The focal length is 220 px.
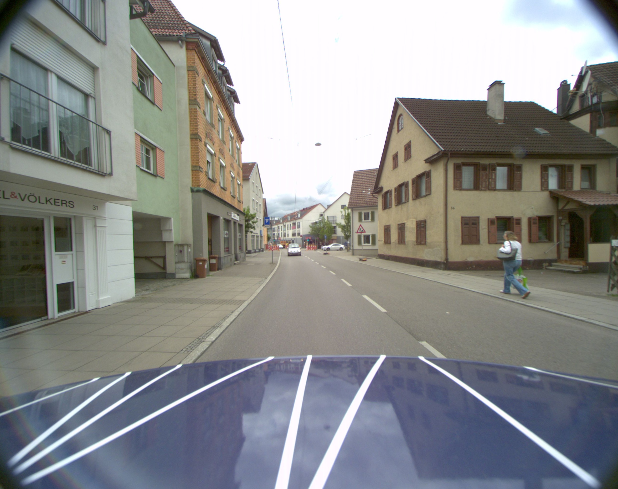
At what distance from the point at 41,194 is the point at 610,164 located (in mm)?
22301

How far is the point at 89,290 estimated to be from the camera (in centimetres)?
511

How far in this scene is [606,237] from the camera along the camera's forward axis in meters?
11.7

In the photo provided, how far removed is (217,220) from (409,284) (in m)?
10.7

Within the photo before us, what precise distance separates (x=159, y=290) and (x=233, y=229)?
29.8ft

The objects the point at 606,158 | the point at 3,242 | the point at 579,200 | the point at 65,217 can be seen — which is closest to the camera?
the point at 65,217

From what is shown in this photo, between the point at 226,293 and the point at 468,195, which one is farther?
the point at 468,195

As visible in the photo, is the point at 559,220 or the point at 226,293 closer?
the point at 226,293

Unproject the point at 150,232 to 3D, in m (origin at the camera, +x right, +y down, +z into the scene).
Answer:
(-7.08, -0.64, 9.61)

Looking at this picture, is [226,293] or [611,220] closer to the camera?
[226,293]

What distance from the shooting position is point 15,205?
3859 millimetres

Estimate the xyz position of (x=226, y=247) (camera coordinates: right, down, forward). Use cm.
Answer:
(-591, 2, 1534)

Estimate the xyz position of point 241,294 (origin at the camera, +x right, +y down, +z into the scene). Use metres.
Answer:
(-2.28, 1.60, 7.26)

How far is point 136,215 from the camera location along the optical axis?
747cm

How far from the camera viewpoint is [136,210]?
24.5ft

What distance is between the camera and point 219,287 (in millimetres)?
8423

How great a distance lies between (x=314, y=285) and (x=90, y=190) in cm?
687

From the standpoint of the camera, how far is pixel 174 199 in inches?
386

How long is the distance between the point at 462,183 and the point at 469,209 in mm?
1345

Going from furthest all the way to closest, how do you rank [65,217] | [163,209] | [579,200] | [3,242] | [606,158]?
[606,158]
[579,200]
[163,209]
[3,242]
[65,217]

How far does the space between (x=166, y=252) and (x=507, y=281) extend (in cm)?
1224

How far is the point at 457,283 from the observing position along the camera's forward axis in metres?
8.19

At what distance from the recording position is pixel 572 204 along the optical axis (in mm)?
10501
